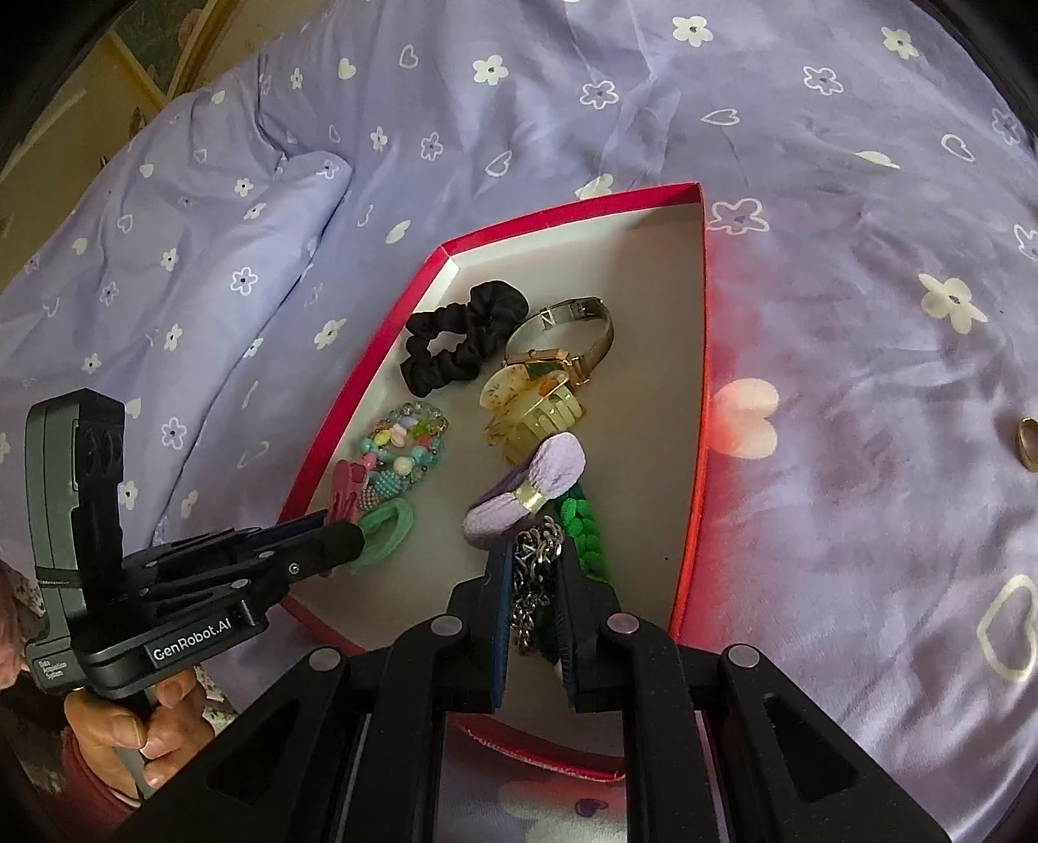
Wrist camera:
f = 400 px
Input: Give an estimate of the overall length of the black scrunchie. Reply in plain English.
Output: The maximum extent of the black scrunchie is roughly 8.4 centimeters.
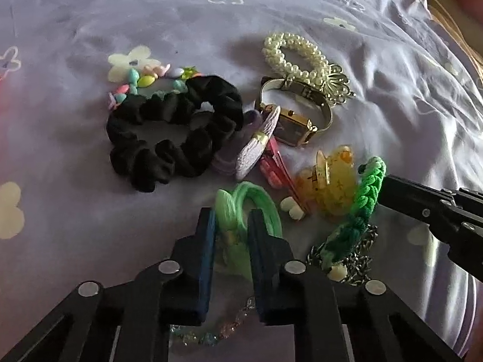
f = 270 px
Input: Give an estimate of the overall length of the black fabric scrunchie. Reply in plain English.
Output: The maximum extent of the black fabric scrunchie is roughly 8.0 centimeters.
